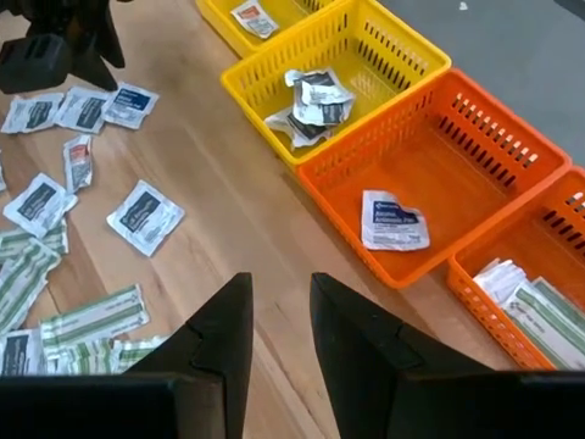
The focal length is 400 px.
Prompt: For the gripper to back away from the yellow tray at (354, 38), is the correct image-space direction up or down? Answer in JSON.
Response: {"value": "down"}

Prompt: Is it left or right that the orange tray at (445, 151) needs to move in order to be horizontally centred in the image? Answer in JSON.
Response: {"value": "left"}

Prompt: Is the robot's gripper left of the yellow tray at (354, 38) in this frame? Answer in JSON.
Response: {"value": true}

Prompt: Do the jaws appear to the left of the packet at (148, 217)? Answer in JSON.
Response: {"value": false}

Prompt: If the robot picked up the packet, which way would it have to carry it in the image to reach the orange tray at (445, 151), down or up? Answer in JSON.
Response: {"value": "up"}

